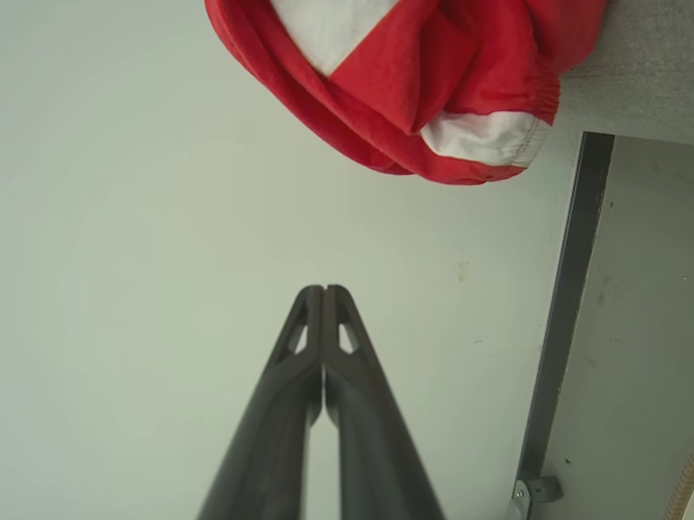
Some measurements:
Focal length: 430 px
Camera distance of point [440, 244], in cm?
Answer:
63.2
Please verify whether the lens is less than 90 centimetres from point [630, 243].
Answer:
Yes
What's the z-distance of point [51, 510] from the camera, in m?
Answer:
0.685
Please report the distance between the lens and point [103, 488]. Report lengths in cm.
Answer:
69.0
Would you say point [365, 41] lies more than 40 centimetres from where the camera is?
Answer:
No
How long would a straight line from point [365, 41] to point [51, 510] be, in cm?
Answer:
88.4
